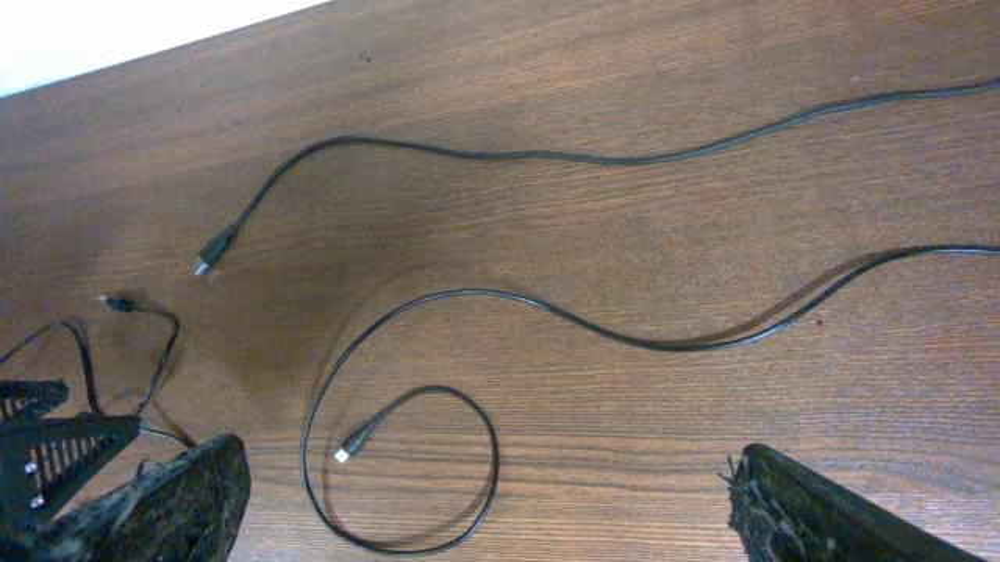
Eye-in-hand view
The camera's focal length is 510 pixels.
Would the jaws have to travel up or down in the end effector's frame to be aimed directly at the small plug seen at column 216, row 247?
Down.
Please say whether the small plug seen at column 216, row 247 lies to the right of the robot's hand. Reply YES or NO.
NO.
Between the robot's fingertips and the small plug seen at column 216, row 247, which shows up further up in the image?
The small plug seen at column 216, row 247.
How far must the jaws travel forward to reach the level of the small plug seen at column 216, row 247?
31.8 cm.
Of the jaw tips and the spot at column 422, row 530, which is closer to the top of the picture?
The jaw tips.
